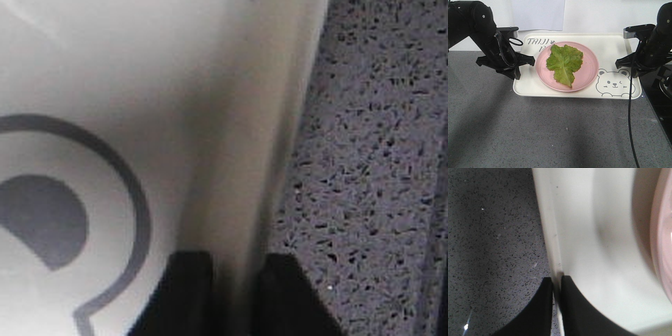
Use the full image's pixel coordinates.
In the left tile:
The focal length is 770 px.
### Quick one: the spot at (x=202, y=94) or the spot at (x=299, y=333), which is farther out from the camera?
spot at (x=202, y=94)

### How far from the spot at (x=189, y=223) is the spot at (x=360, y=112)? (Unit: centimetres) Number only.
12.0

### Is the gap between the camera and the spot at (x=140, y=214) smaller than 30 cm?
Yep

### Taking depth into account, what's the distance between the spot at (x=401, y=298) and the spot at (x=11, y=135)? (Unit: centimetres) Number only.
15.5

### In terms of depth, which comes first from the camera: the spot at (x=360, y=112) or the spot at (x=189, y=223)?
spot at (x=189, y=223)

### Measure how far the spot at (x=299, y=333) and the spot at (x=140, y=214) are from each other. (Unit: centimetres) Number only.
4.7

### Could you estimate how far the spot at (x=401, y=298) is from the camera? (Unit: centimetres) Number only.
24.6

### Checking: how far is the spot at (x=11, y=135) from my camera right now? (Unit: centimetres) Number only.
12.9

